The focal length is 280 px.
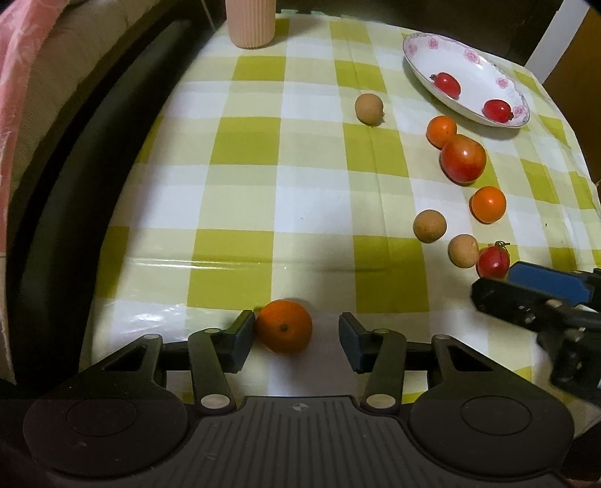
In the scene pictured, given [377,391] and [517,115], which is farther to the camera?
[517,115]

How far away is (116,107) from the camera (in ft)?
0.589

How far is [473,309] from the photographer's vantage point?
0.185 meters

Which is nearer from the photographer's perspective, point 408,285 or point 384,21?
point 408,285

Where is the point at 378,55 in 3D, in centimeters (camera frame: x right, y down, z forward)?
(10.1, -25.2, 28.2)

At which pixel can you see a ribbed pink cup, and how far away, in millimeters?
(249,22), 231 millimeters

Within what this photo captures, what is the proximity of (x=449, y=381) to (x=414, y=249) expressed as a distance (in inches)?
5.80

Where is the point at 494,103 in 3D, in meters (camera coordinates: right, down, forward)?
(0.223, -0.172, 0.229)

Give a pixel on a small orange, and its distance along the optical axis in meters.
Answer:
(283, 325), 0.143 meters

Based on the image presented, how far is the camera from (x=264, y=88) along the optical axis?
0.245m

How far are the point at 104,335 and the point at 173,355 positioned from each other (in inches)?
4.47

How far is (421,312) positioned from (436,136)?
6.35 inches

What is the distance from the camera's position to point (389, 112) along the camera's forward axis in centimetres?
24.7

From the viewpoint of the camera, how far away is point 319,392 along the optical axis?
6.34 inches

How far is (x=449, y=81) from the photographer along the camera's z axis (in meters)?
0.238

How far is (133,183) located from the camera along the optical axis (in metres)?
0.197

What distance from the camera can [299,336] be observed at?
5.68 inches

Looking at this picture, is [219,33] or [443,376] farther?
[219,33]

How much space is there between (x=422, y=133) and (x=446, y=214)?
0.091 metres
